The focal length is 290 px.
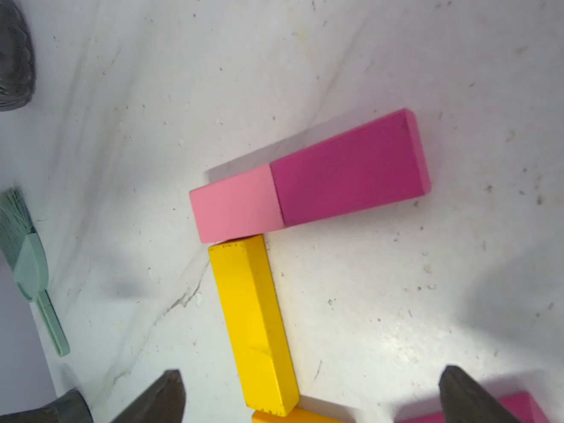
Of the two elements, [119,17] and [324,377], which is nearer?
[324,377]

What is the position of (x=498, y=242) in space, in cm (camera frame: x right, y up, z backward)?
(7.6, -1.0, -9.4)

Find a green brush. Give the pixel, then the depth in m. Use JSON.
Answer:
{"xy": [28, 262], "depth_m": 0.386}

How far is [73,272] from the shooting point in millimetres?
328

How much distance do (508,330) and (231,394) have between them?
173 mm

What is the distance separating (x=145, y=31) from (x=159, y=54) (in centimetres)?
1.8

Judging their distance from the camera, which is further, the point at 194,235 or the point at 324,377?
the point at 194,235

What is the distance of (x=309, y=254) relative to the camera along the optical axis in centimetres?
14.2

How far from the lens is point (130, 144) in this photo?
0.724 ft

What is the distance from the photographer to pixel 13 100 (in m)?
0.305

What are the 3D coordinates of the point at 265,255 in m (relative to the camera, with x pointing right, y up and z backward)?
(-0.008, -0.022, -0.156)

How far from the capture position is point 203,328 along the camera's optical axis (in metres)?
0.205

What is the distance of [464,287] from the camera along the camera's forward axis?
103 mm

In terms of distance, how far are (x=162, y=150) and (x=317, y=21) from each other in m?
0.126

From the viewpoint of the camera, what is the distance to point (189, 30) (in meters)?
0.167

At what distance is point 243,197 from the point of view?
142 mm

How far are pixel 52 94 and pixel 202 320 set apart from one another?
0.239 meters

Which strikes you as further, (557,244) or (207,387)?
(207,387)
